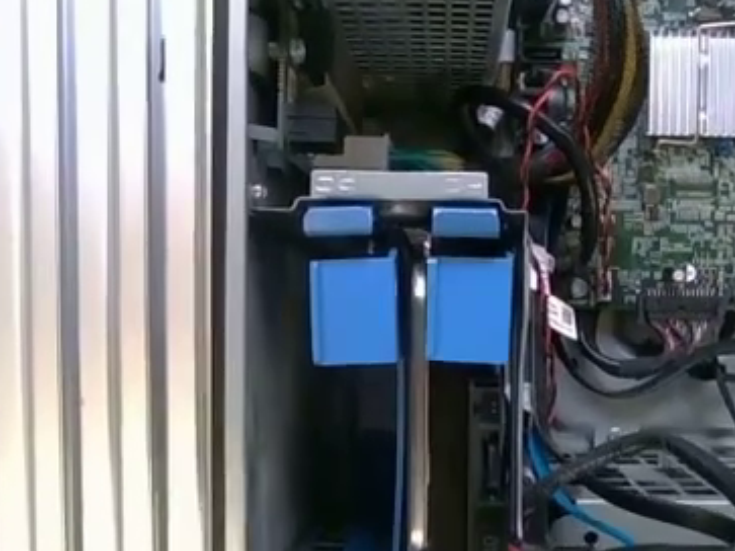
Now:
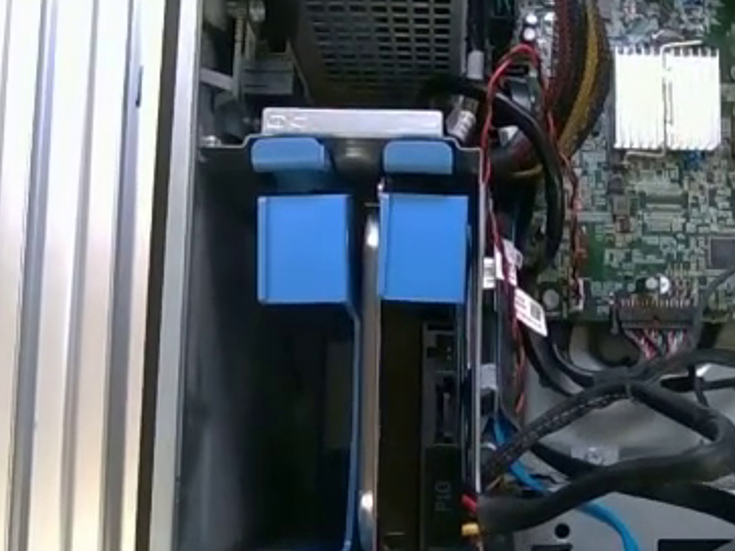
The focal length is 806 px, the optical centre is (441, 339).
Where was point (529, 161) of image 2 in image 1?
[562, 168]
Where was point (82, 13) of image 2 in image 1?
out of view
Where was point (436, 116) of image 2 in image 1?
[481, 176]
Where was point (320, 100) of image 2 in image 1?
[353, 101]
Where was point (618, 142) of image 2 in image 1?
[650, 130]
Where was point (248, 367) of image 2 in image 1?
[294, 389]
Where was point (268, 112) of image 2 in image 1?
[316, 174]
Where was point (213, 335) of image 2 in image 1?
[267, 380]
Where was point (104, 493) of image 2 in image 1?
[150, 470]
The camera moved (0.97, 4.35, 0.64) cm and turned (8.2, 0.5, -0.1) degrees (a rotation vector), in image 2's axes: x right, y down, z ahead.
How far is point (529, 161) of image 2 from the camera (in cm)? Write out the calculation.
In image 1: (562, 168)
Lens distortion: small
Corrected for the turn = (562, 168) rotated by (-8.2, -0.5, 0.1) degrees = (553, 286)
Parallax in y = 286 - 161 = 125 px
Pixels from centre = 286 - 339 = -53 px
Depth = (focal length · move down - pixels from centre · move ahead) / parallax = (806 · 4.35 - (-53) · 0.64) / 125 = (3506.1 - (-33.92)) / 125 = 3540.02 / 125 = 28.3 cm
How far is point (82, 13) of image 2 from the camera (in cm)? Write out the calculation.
In image 1: out of view, so can't triangulate
Depth by eye ≈ 36.4 cm
